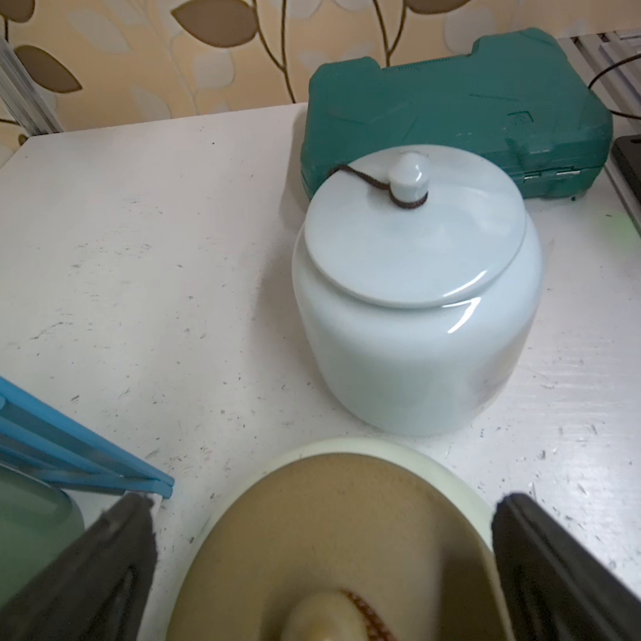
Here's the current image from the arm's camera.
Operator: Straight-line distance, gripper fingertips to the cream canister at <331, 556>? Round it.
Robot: Around 2 centimeters
